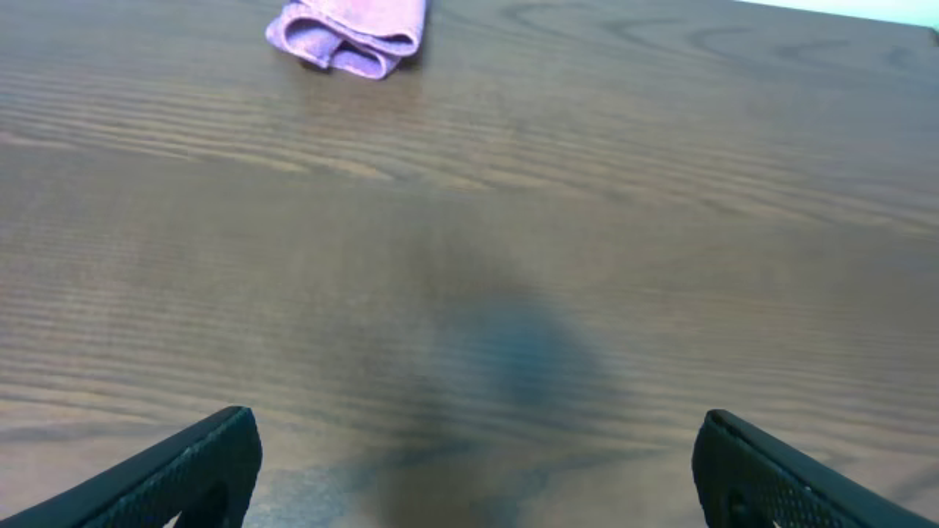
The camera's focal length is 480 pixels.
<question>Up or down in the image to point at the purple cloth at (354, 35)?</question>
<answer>up</answer>
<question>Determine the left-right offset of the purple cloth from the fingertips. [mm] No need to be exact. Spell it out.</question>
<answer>left: ninety-three millimetres</answer>
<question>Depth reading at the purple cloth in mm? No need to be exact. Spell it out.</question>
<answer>three hundred seventy millimetres</answer>
